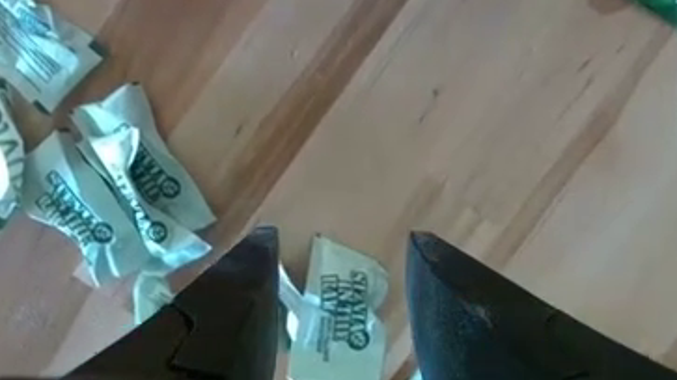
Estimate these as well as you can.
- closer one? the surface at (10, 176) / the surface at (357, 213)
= surface at (10, 176)
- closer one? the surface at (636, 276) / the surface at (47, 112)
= surface at (47, 112)
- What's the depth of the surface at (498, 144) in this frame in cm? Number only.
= 24.7
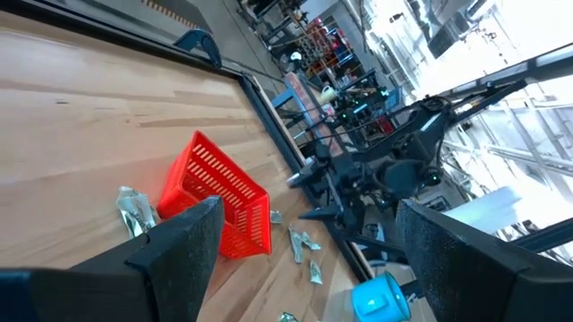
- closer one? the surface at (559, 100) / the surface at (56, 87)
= surface at (56, 87)
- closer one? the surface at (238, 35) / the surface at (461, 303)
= surface at (461, 303)
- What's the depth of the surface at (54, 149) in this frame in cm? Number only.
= 25.7
